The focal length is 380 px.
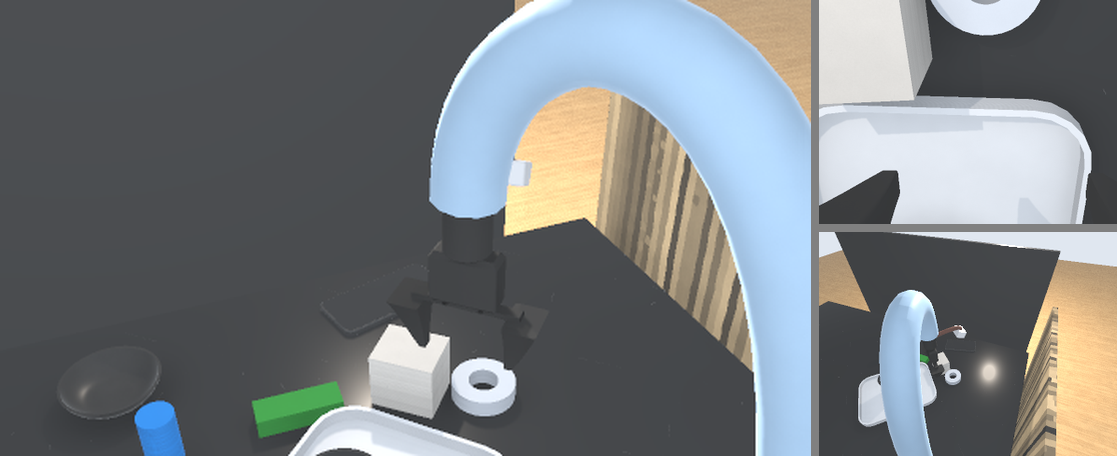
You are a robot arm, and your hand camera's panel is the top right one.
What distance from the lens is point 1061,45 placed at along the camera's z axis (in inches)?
9.62

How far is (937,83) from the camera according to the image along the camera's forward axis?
0.862 feet

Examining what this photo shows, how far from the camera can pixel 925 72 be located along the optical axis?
22.8 cm

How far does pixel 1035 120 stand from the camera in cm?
26.8

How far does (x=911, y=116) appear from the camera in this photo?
0.272 m

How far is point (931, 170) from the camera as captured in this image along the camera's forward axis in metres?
0.293

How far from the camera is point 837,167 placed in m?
0.296
